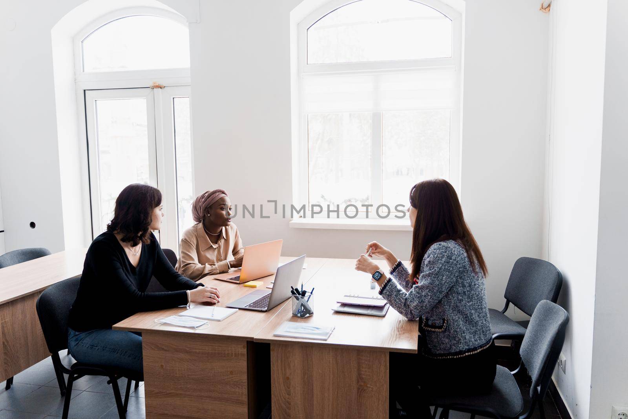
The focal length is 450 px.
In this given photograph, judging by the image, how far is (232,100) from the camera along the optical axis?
4.05 m

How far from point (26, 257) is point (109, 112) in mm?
1721

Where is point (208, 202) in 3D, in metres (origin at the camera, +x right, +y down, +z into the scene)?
(-0.72, -0.05, 3.07)

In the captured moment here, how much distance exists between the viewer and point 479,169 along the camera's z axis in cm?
359

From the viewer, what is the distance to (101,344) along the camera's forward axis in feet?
7.15

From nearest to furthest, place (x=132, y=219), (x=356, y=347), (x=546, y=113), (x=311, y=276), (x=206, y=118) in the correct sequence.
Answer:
(x=356, y=347) < (x=132, y=219) < (x=311, y=276) < (x=546, y=113) < (x=206, y=118)

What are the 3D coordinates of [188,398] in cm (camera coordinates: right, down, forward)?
(-54, 81, 194)

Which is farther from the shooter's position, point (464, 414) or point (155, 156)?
point (155, 156)

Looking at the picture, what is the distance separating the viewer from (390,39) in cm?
400

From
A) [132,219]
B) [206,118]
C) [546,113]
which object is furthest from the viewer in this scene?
[206,118]

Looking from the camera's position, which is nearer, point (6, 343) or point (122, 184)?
point (6, 343)

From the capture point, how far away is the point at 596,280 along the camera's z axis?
6.71ft

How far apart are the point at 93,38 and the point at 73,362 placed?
3190mm

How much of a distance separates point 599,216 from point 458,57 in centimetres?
223

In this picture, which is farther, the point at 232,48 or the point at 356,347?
the point at 232,48

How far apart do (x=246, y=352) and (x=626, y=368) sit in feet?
5.62

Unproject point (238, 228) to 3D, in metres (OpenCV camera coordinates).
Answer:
(-0.69, 0.17, 4.15)

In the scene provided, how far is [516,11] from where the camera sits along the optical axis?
3.45 meters

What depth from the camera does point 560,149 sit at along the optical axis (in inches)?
113

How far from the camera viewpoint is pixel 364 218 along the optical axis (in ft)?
13.7

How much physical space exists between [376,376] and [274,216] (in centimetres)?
246

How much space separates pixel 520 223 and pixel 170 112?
3.34 metres

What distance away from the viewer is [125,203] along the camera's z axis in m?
2.29
